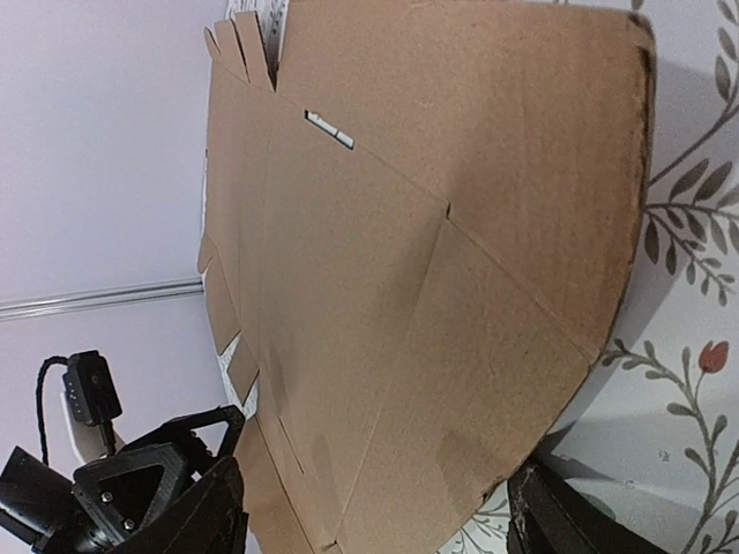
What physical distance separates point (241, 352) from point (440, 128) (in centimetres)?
35.6

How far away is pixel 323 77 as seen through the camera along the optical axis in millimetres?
166

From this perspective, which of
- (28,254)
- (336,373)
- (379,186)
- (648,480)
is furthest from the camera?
(28,254)

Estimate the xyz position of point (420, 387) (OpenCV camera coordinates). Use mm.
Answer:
(17, 38, 128)

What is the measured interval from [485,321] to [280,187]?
0.177 metres

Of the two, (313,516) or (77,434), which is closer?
(77,434)

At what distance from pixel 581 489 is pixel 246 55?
13.27 inches

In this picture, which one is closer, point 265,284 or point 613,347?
point 613,347

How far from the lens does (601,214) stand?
0.066 m

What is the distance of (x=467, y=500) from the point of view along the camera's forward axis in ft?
0.357

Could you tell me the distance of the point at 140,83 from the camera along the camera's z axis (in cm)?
43.4

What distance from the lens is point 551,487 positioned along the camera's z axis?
2.79 inches

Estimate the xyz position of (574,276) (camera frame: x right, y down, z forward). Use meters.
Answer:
(0.041, 0.000, 0.073)

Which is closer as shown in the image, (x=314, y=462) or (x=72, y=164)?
(x=314, y=462)

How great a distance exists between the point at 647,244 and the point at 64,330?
984mm

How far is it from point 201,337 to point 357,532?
2.392ft

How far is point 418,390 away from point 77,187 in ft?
2.186

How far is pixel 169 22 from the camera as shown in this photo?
14.99 inches

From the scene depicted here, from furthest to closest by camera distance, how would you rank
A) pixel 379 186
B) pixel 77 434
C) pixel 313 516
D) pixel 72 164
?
1. pixel 72 164
2. pixel 313 516
3. pixel 77 434
4. pixel 379 186

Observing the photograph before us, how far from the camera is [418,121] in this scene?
0.371 feet

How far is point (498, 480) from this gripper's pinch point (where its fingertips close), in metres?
0.035

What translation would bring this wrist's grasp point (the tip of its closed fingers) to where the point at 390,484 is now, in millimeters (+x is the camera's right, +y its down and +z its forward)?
(7, 38, 62)

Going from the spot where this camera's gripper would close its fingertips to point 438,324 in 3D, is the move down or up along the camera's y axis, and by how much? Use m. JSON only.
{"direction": "up", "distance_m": 0.038}

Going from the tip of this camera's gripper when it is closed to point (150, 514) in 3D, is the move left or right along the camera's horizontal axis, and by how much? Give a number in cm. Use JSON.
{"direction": "left", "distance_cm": 12.8}

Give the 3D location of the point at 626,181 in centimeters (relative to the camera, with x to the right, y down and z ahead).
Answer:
(4.7, -1.7, 6.0)

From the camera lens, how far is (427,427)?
0.126m

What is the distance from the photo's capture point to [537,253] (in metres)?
0.081
